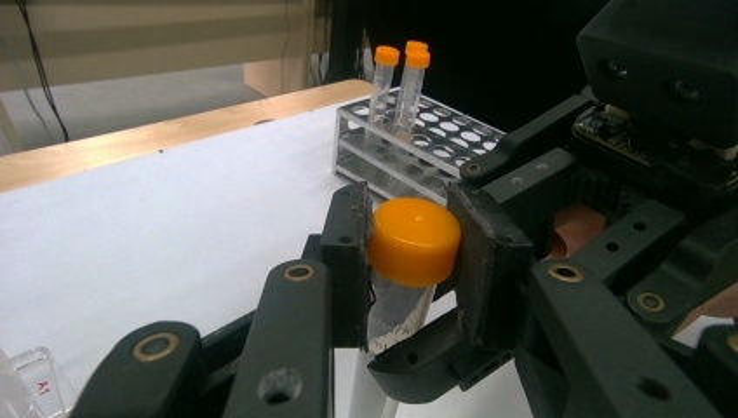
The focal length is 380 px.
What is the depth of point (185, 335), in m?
0.059
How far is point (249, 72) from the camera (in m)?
2.220
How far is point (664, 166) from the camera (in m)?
0.109
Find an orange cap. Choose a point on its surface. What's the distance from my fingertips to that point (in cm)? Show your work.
Where the fingertips would meet: pixel (402, 215), depth ≈ 11.2 cm
Orange cap: pixel (416, 234), depth ≈ 9.2 cm
Forward = object depth − fingertip depth = 9.2 − 11.2 = -2.0 cm
Right of the fingertips ≈ 0.2 cm
Down from the fingertips ≈ 0.4 cm
Straight-line distance = √(forward² + right² + down²) = √((-2.0)² + 0.2² + 0.4²) = 2.0 cm
